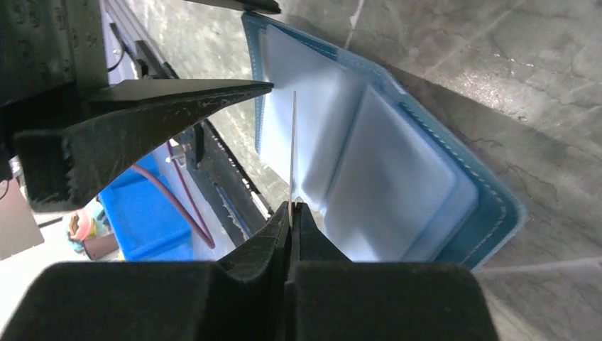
- Checking: how far is the point at (270, 57) from my camera right now? (in inches) Return JSON.
- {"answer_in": 6.3}
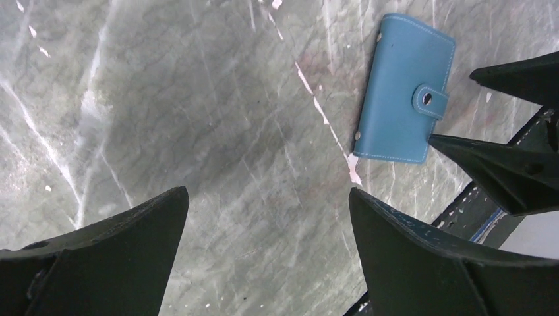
- Checking: how far is the point at (352, 20) from my camera right now? (in inches) Return JSON.
- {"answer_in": 7.9}
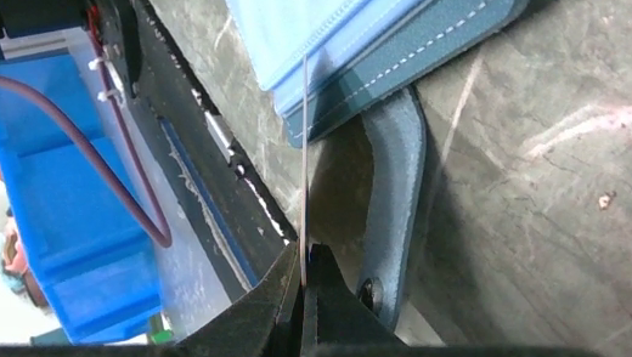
- Checking: how far is the point at (450, 37) from my camera right now? (in inches) Return JSON.
- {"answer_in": 3.5}
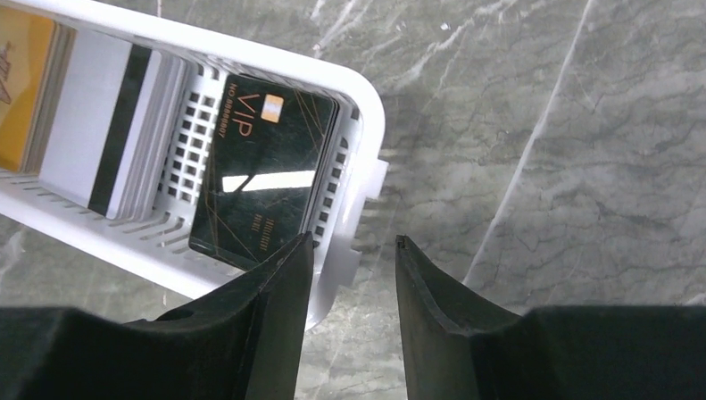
- Checking: how far is the point at (186, 291) from my camera right now? (in inches) Return JSON.
- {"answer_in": 6.5}
